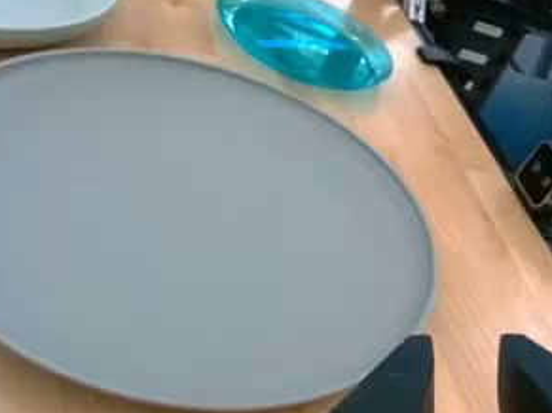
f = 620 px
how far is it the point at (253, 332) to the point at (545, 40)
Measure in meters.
That's roughly 0.814 meters.
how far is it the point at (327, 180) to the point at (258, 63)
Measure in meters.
That's roughly 0.146 meters.
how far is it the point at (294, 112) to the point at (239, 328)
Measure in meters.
That's roughly 0.196 meters.
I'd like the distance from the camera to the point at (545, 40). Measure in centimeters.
It's about 91.3 centimeters away.
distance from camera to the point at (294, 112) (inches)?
17.5 inches, roughly.
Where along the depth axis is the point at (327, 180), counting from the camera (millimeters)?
Estimated at 398 millimeters.
